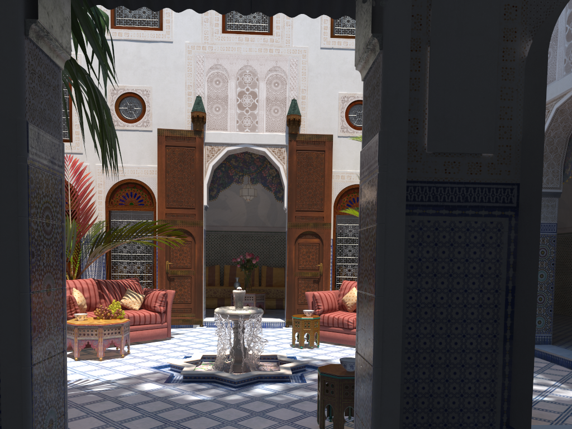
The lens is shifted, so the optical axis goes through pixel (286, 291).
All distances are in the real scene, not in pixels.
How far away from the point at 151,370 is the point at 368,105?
2889 millimetres

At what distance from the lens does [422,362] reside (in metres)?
1.87

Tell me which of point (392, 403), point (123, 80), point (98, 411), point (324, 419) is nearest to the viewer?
point (392, 403)

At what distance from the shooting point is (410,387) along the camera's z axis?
6.15 ft

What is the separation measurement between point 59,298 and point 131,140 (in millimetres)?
5049

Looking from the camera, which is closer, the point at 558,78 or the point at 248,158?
the point at 558,78

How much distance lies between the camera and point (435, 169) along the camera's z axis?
183cm

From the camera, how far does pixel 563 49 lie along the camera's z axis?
4.30 meters

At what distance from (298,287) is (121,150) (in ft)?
9.38

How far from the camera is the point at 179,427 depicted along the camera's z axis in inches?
103

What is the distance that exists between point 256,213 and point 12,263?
7301 mm

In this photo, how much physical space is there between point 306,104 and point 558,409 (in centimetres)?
477

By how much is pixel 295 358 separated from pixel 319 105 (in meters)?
3.57

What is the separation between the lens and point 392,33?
1508 millimetres

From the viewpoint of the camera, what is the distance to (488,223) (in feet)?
6.08

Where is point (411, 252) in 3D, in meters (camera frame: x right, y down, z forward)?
(0.47, -0.15, 1.84)

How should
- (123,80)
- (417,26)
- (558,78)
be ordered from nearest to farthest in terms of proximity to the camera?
(417,26), (558,78), (123,80)

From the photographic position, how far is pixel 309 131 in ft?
20.9

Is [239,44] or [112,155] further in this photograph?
[239,44]

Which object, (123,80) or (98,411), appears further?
(123,80)

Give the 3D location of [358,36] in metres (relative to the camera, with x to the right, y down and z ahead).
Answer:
(0.25, -0.89, 1.71)

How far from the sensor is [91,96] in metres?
1.86

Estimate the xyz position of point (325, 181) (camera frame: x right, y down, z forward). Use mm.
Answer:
(517, -1424, 6337)
